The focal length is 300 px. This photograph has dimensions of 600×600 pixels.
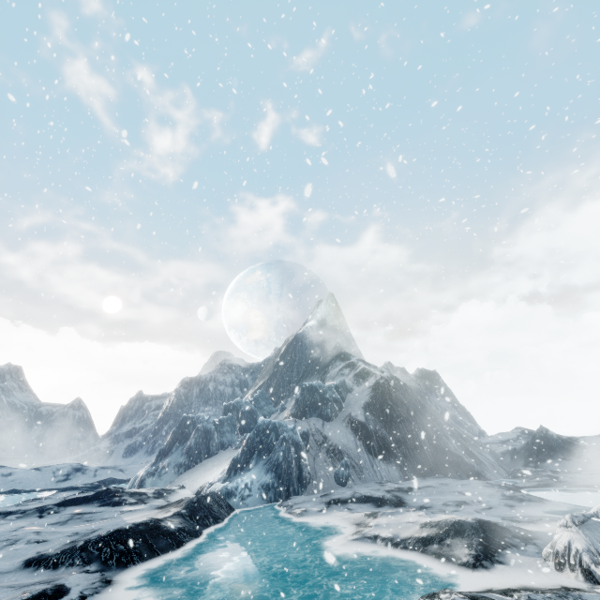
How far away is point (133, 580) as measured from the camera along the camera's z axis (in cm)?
976

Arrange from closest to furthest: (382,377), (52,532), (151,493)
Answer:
(52,532) < (151,493) < (382,377)

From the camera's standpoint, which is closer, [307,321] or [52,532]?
[52,532]

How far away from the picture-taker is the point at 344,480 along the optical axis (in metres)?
24.2

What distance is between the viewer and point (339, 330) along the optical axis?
183ft

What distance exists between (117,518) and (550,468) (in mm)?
37382

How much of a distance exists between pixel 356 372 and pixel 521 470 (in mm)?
19970

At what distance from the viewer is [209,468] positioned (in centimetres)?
3058

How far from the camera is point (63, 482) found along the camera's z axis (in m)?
42.8

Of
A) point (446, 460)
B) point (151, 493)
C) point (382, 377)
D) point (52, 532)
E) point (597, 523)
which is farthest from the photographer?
point (382, 377)

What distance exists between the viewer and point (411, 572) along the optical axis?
9531mm

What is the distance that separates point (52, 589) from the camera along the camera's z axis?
8555mm

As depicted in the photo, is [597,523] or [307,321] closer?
[597,523]

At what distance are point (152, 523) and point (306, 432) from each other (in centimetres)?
1786

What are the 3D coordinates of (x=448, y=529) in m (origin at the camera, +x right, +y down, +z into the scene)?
(5.51, 8.49, 11.12)

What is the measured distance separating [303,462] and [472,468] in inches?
590

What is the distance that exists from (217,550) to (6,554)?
809 centimetres

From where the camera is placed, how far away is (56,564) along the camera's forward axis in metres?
10.6

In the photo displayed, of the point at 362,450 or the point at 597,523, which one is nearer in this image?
the point at 597,523

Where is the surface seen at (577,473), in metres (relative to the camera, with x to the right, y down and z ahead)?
(22.70, 14.20, 24.50)

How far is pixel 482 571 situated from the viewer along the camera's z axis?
8.78 meters

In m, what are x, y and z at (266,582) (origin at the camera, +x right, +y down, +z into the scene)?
(-1.06, 8.99, 9.54)

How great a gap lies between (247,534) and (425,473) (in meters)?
17.8
